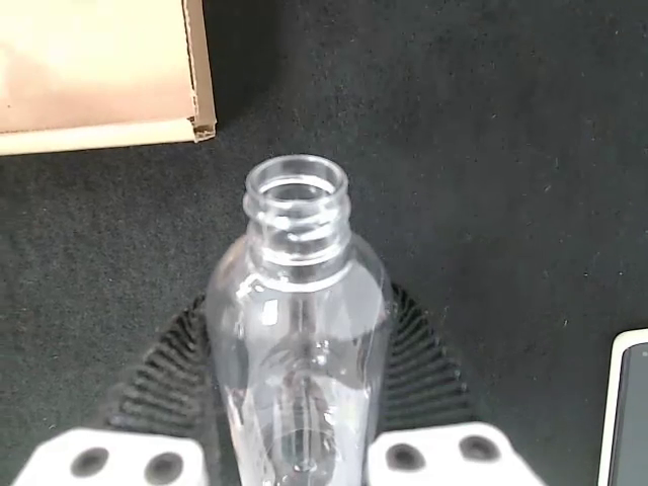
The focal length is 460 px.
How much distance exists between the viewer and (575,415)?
0.25m

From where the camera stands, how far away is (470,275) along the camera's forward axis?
227mm

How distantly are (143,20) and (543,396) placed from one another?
266 millimetres

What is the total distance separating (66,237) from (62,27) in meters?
0.09

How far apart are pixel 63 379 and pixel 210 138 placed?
0.14 m

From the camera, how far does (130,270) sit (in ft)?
0.71

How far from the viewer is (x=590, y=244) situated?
22.7cm

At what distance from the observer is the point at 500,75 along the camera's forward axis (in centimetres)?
20.3

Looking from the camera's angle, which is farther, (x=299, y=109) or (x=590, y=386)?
(x=590, y=386)

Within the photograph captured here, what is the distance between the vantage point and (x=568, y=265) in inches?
9.04

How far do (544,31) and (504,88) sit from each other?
2.8 cm

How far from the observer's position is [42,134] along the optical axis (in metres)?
0.15

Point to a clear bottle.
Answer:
(299,295)

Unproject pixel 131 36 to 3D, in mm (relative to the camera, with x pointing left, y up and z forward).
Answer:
(76, 82, 187)

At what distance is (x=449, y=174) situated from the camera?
21.3 cm

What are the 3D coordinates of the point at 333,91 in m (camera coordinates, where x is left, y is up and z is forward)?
(-0.007, 0.064, 0.200)

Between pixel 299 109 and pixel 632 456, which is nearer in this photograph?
pixel 299 109
